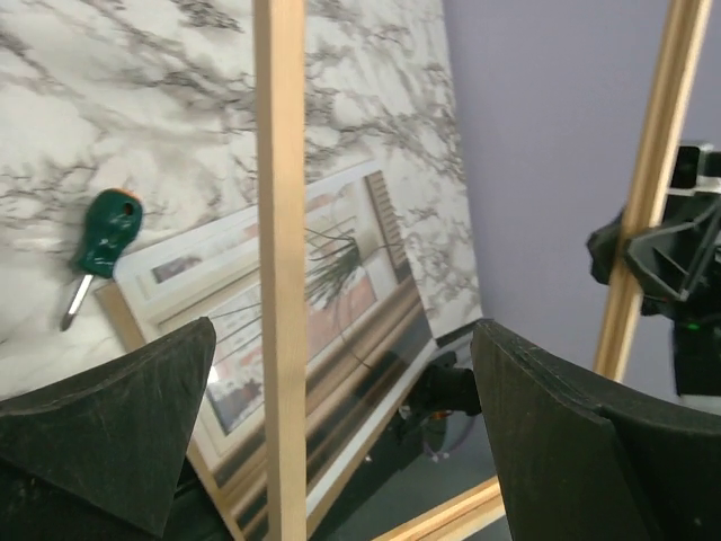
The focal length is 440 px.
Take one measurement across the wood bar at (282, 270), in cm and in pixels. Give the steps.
Physical span ≈ 2.0 cm
Edge pixels: (261, 270), (305, 270)
Span in pixels = 305 − 261 = 44 px
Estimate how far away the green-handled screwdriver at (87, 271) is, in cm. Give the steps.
Physical span ≈ 9.5 cm
Edge pixels: (61, 325), (127, 192)
Span in pixels = √((127 − 61)² + (325 − 192)²) = 148 px
Distance = focal length × physical span / span in pixels = 440 × 9.5 / 148 = 28.2 cm
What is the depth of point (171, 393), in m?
0.11
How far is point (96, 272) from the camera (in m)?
0.28
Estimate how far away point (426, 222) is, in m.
0.73
